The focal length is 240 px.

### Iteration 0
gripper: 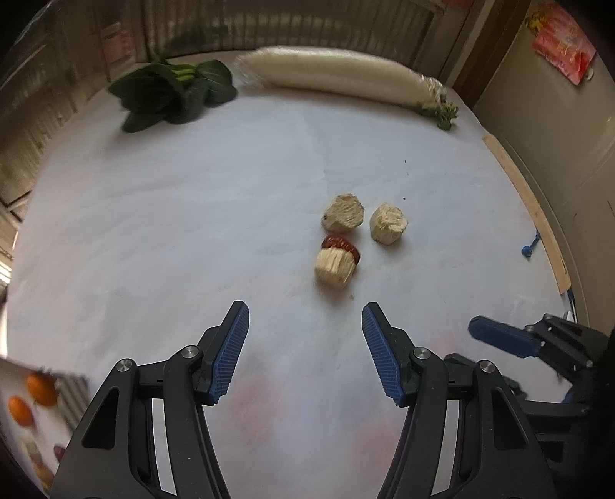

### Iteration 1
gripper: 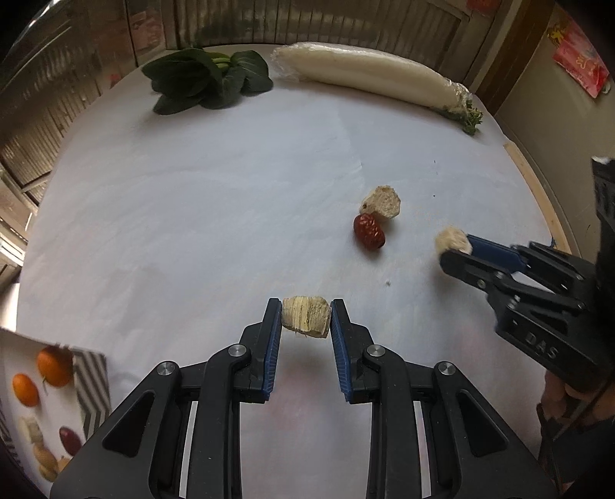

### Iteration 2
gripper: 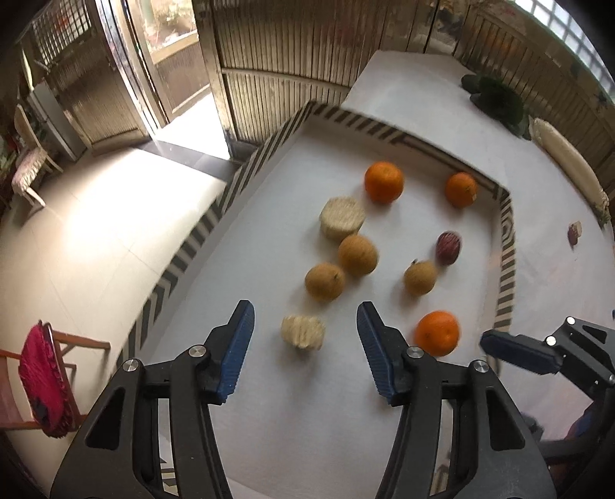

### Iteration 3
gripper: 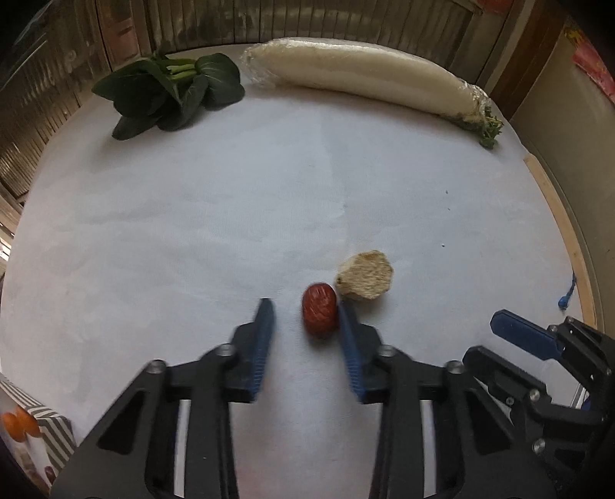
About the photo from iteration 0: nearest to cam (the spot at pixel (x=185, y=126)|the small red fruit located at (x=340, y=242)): small red fruit located at (x=340, y=242)
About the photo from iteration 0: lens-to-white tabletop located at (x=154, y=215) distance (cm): 16.8
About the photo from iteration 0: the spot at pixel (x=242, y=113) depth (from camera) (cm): 23.5
